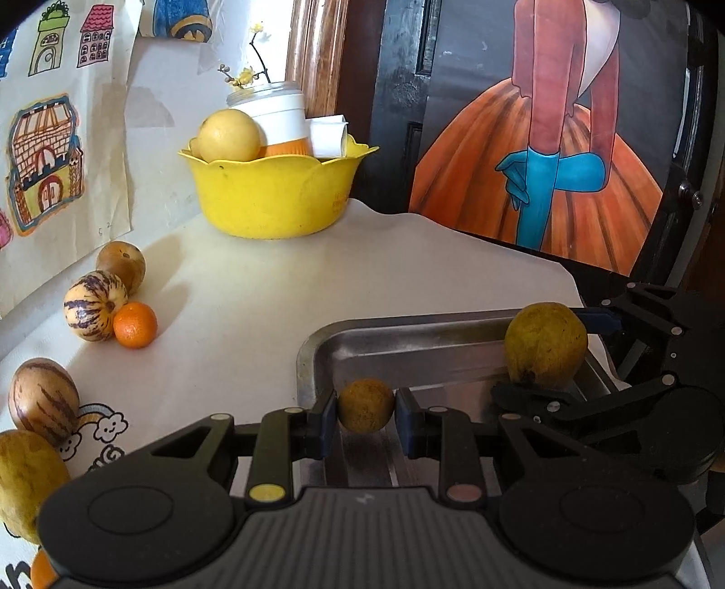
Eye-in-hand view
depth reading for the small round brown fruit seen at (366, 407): 0.13 meters
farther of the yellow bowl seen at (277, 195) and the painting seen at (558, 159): The painting
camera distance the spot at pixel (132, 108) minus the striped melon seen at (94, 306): 0.05 meters
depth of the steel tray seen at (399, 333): 0.23 meters
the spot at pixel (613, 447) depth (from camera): 0.10 meters
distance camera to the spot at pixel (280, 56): 0.35 meters
